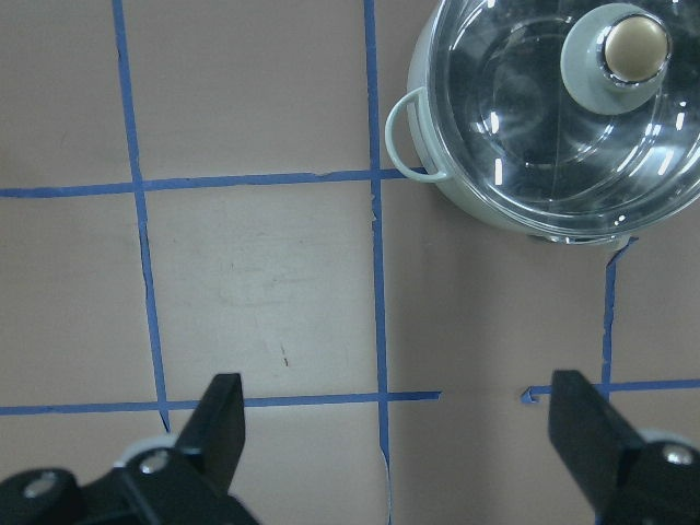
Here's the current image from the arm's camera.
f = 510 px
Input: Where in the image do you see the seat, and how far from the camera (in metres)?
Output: I don't see any seat in this image.
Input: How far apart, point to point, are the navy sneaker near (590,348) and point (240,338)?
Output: I don't see the navy sneaker anywhere in the frame.
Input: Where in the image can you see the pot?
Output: (525,209)
